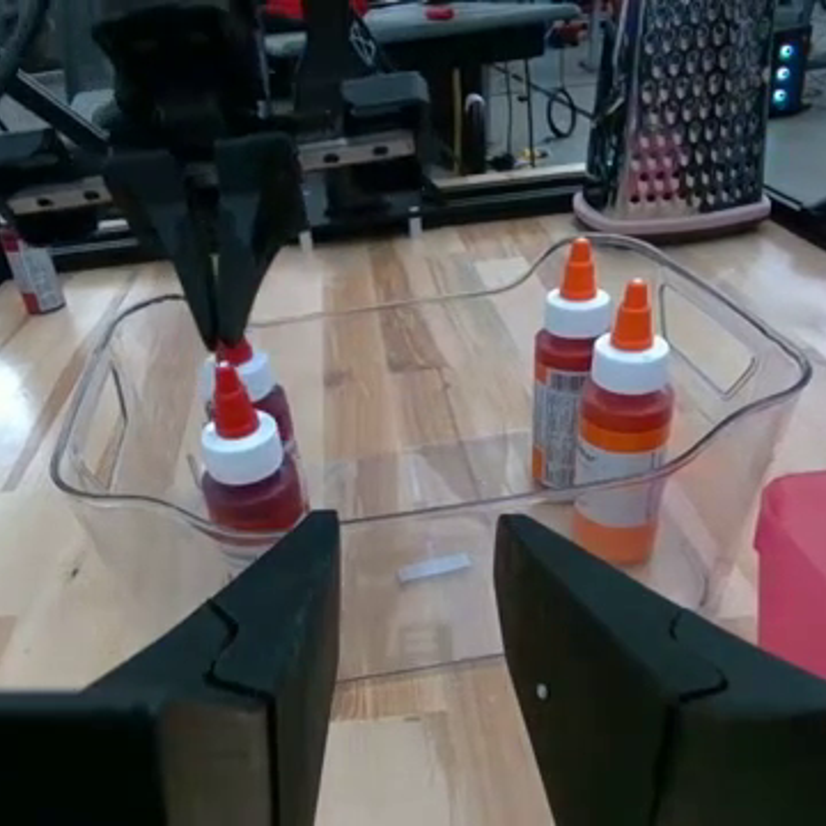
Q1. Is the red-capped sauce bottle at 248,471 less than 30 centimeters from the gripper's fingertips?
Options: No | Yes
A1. Yes

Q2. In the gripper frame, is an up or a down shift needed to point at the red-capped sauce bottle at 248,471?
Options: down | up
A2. down

